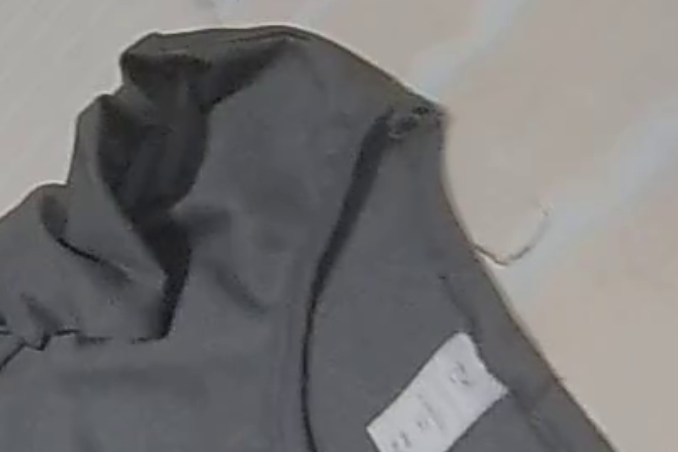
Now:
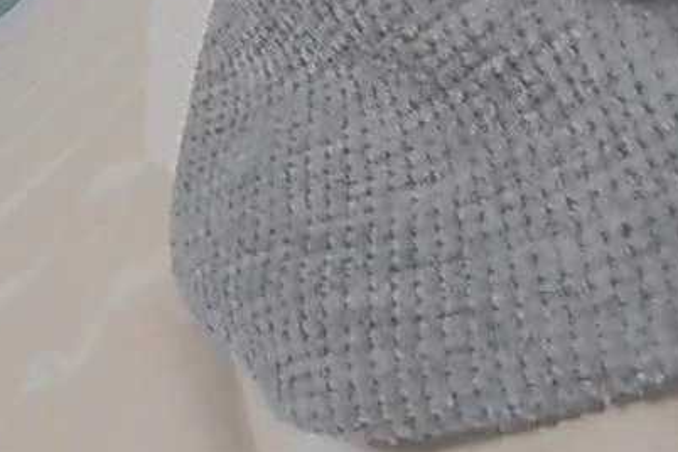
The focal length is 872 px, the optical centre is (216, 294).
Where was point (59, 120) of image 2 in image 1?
out of view
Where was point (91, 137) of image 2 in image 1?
out of view
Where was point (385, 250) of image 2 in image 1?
out of view
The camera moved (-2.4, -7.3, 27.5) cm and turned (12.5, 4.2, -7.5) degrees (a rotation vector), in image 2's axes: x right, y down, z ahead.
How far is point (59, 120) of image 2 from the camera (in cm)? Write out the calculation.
In image 1: out of view, so can't triangulate
Depth ≈ 38.6 cm
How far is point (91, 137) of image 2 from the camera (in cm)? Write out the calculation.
In image 1: out of view, so can't triangulate
Depth ≈ 32.6 cm
